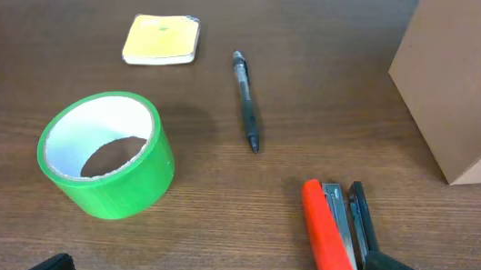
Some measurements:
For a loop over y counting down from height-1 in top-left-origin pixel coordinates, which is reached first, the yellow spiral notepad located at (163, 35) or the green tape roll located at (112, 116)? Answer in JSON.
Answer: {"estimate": "the green tape roll"}
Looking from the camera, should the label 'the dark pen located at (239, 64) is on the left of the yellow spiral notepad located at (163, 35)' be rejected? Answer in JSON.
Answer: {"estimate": "yes"}
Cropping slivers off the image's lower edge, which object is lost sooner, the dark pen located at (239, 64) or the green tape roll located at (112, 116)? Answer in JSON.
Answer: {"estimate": "the green tape roll"}
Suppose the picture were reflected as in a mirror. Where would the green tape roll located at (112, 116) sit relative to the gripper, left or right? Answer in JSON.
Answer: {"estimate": "right"}
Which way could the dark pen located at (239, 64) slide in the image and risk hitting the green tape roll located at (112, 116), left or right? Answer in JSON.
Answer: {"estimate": "left"}
